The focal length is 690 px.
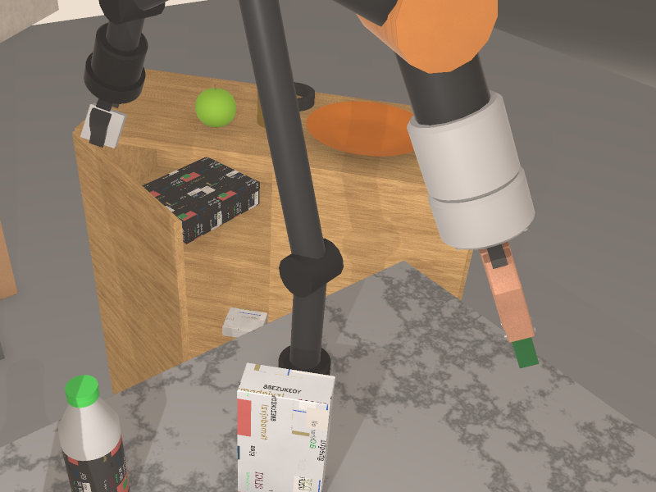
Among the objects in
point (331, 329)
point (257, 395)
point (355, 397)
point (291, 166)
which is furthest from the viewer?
point (331, 329)

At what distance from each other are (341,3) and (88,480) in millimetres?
546

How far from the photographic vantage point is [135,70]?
0.892m

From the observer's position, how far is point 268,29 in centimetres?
70.4

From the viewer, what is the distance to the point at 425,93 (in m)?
0.421

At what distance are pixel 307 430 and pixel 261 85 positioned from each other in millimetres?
361

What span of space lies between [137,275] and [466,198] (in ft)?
3.035

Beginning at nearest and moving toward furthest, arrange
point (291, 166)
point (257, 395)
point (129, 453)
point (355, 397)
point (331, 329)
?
1. point (257, 395)
2. point (291, 166)
3. point (129, 453)
4. point (355, 397)
5. point (331, 329)

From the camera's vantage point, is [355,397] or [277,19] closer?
[277,19]

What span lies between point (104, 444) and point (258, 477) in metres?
0.177

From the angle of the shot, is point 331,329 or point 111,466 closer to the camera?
point 111,466

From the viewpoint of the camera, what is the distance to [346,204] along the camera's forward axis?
1252 millimetres

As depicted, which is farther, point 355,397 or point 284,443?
point 355,397

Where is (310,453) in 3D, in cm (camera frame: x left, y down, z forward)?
(1.9, 21.8, 72.8)

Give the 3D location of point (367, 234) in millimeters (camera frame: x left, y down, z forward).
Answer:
(-73, -20, 1280)

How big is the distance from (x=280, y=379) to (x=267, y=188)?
963 mm

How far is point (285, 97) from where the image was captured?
73.4 centimetres

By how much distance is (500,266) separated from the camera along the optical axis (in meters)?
0.442

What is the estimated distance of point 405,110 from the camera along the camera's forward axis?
1.405 m

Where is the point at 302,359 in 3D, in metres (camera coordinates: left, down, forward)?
(0.032, 0.146, 0.892)

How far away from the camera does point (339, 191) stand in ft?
4.065

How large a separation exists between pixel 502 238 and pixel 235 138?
91.1cm

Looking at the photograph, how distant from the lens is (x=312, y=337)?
87.2cm
